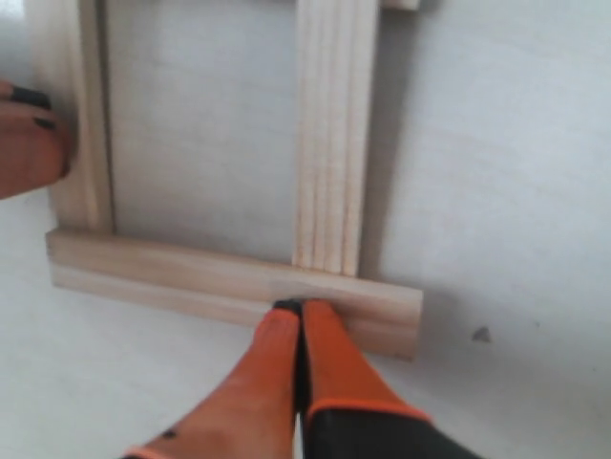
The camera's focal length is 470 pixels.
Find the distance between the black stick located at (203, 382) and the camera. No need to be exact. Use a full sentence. I can't answer that: there isn't a black stick in the photo.
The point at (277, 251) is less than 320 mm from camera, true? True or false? true
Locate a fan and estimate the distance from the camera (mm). I can't spot any fan.
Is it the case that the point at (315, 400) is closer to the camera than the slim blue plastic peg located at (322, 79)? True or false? I don't see the slim blue plastic peg anywhere in the frame.
